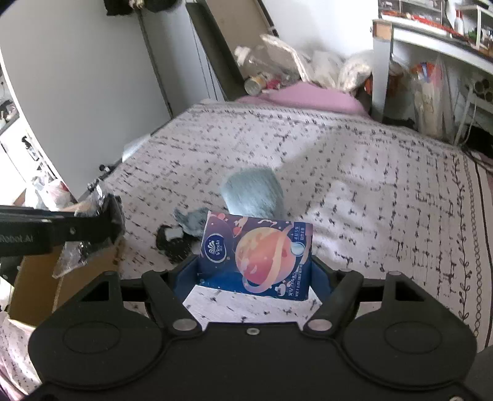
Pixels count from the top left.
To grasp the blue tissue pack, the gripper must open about 45 millimetres.
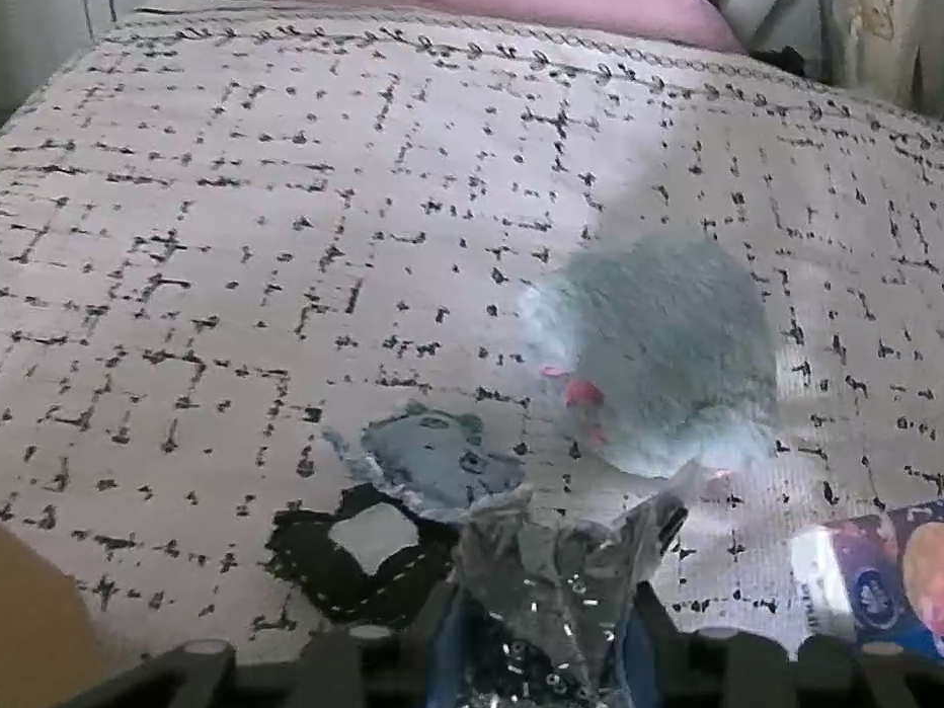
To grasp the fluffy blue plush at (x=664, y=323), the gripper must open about 71 millimetres.
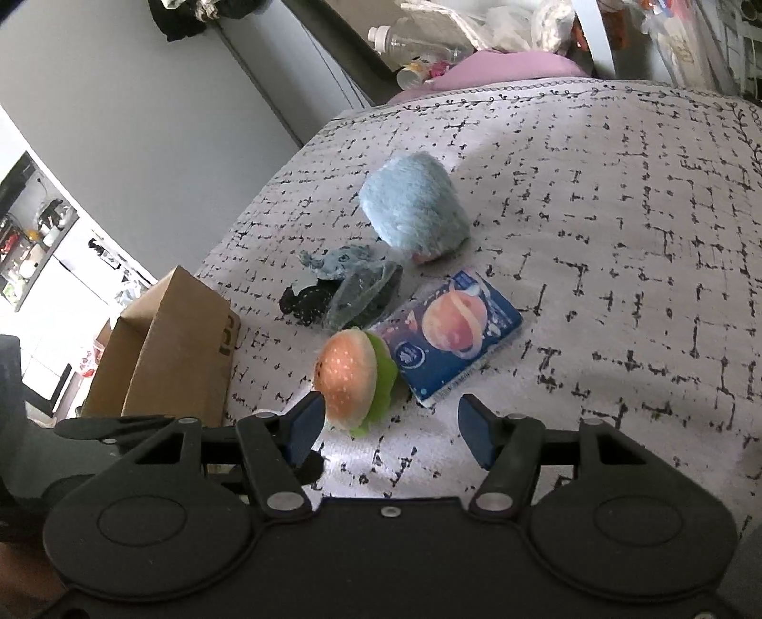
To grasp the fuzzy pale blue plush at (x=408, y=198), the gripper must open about 65 millimetres.
